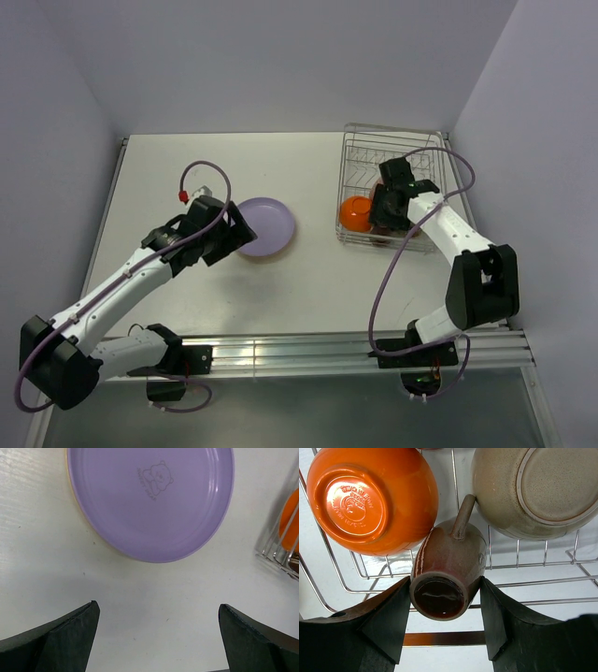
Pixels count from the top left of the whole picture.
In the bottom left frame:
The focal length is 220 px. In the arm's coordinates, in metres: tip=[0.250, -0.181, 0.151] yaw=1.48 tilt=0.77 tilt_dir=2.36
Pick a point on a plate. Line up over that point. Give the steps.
Plate: pixel (151, 497)
Where the gripper would land: (101, 564)
Gap right in the image ≈ 0.064 m
Gap up in the image ≈ 0.078 m
Image right, in the arm's axes = (cos(yaw), sin(yaw)) = (cos(1.48), sin(1.48)) = (0.091, 0.996)
Image up, in the arm's axes = (-sin(yaw), cos(yaw)) = (-0.996, 0.091)
Move = gap right * image right + gap up * image up = 0.064 * (0.091, 0.996) + 0.078 * (-0.996, 0.091) = (-0.072, 0.071) m
Target = tip + move = (0.250, -0.181) + (-0.072, 0.071) = (0.178, -0.110) m
Length of the move = sqrt((-0.072)^2 + 0.071^2) = 0.101 m
Lined up already (within 0.02 m)? 0.101 >= 0.02, so no
